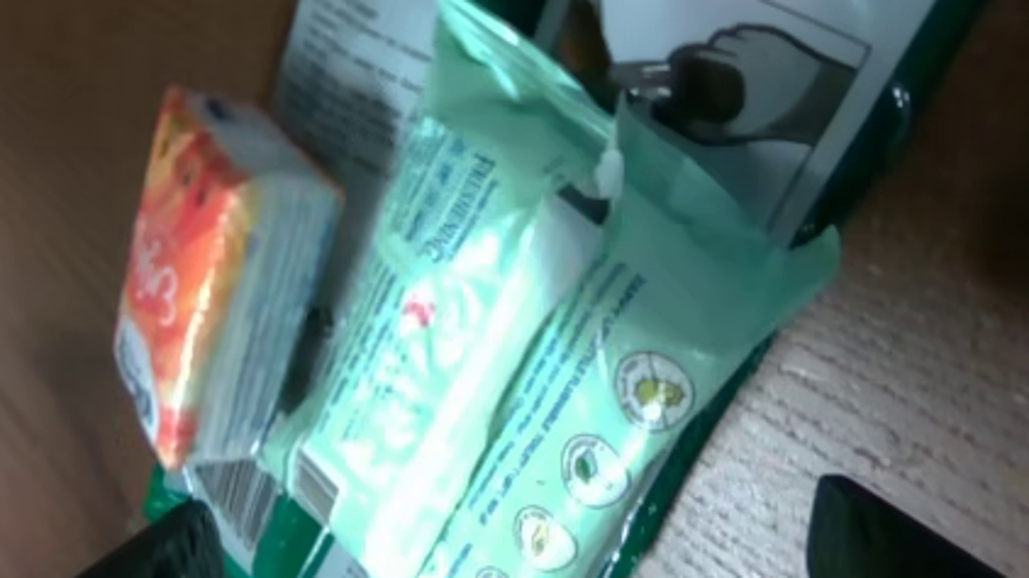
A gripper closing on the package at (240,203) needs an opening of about 4.2 cm.
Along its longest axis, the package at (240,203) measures 8.3 cm.
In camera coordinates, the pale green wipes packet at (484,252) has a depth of 13.0 cm.
